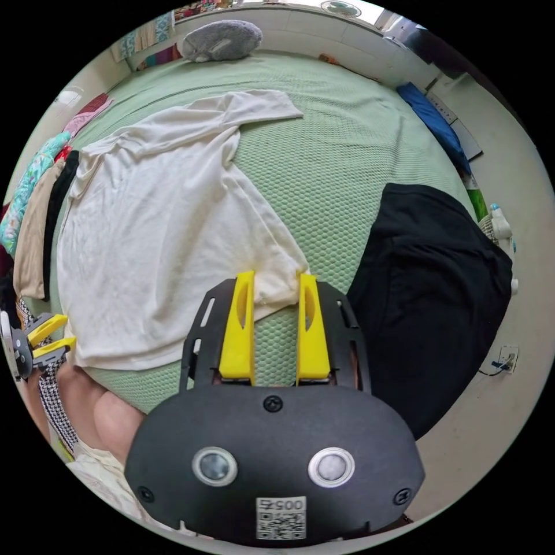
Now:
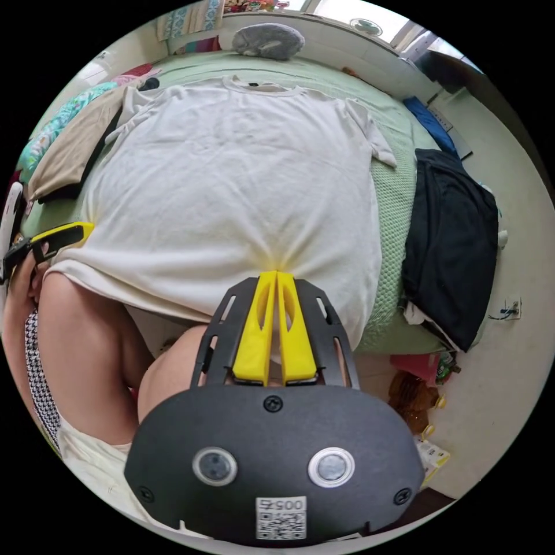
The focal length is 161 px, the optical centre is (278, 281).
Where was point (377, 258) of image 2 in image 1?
hidden
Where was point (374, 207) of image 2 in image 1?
hidden
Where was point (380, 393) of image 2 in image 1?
hidden
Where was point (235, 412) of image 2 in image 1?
on the gripper
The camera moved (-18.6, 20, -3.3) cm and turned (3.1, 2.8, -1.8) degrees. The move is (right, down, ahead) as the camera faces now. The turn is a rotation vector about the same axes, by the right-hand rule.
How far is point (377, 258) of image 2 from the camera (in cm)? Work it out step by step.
In image 1: hidden, so can't triangulate
Depth ≈ 17.1 cm
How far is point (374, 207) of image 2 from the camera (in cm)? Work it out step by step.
In image 1: hidden, so can't triangulate
Depth ≈ 18.1 cm
